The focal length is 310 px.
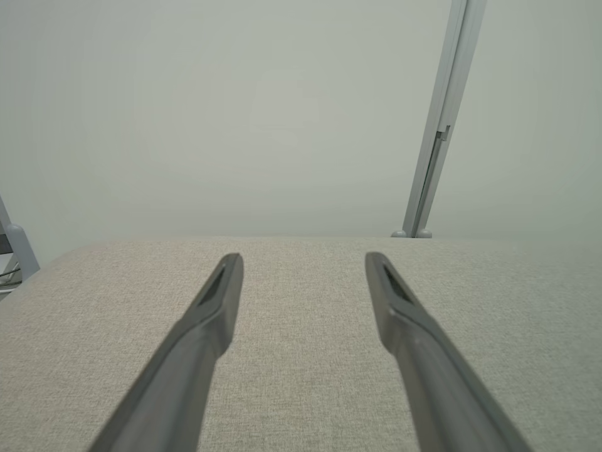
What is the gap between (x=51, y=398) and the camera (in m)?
0.224

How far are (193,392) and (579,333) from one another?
1.305 ft

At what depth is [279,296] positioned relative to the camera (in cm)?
33.4

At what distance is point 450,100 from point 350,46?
10.10 inches

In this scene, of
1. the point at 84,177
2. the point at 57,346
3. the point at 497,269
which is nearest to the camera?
the point at 57,346

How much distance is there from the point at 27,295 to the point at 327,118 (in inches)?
23.40

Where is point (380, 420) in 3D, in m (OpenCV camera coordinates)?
(0.059, 0.142, 0.211)

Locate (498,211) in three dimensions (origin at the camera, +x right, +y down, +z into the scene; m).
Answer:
(0.536, -0.038, 0.798)

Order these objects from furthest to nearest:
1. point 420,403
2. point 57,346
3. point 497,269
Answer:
point 497,269, point 57,346, point 420,403

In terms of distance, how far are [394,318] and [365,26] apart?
0.685 meters

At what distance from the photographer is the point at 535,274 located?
39.6cm

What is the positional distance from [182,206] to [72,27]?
40.3 centimetres

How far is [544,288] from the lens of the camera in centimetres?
36.4

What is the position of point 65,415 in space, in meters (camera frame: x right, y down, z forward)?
(-0.171, 0.138, 0.213)

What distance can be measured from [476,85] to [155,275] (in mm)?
740

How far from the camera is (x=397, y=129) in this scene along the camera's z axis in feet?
2.286

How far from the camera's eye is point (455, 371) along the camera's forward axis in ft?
0.199

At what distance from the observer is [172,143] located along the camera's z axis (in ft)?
2.280

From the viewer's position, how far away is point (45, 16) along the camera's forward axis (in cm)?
58.0

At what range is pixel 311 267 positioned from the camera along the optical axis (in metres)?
0.394

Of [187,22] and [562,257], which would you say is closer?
[562,257]

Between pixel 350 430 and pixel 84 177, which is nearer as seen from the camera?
pixel 350 430

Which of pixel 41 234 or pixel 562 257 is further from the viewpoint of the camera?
pixel 41 234
